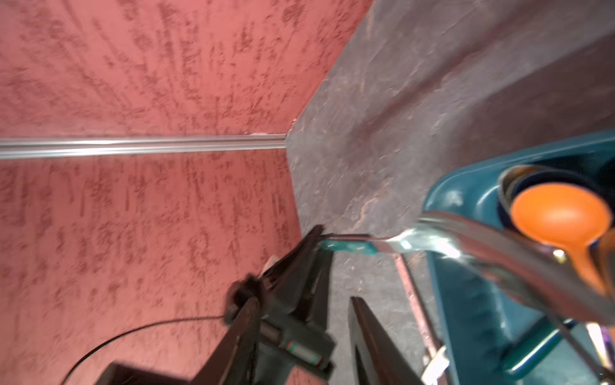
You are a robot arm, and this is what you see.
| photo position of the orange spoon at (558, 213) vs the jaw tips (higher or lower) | higher |
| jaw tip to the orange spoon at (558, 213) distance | 16.9cm |
